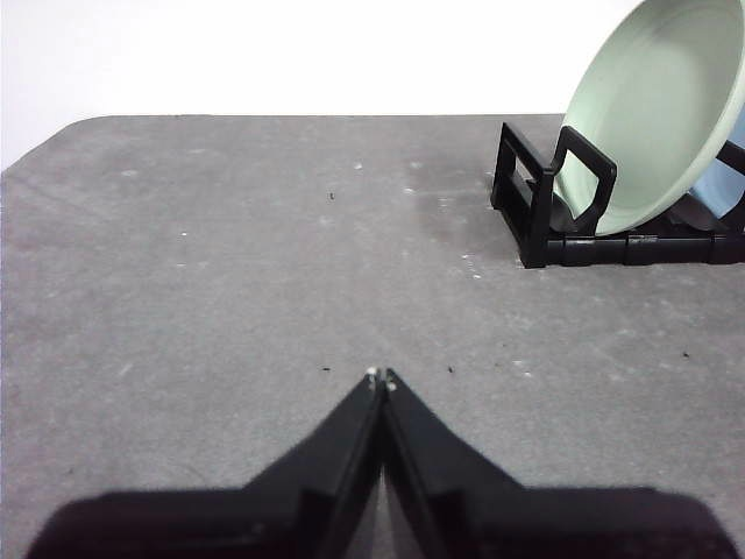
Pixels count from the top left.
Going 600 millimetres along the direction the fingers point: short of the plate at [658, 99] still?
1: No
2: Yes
1
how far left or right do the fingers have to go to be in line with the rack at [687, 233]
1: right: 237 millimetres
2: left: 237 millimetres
1
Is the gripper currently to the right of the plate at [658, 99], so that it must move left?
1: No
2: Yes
1
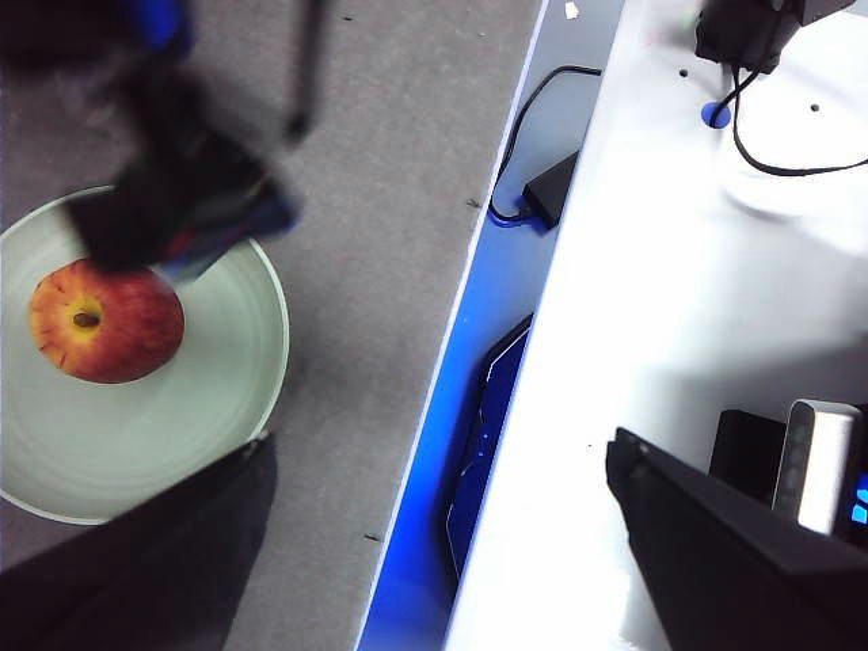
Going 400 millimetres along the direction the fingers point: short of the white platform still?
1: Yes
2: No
2
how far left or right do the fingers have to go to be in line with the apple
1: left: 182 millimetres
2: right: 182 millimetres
1
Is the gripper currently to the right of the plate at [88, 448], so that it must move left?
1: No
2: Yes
2
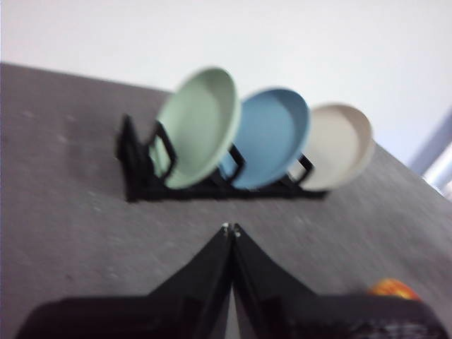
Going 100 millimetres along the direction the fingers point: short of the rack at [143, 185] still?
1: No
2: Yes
2
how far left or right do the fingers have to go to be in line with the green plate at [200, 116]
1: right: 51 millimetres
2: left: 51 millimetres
2
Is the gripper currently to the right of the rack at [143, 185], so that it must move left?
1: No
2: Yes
2
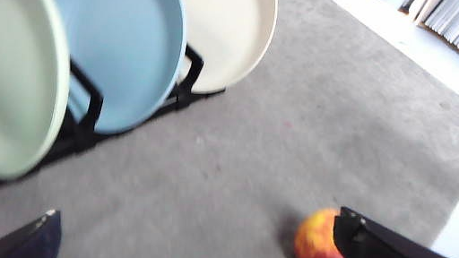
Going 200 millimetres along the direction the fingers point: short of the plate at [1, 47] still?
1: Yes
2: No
1
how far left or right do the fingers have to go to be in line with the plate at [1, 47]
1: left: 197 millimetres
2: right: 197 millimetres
1
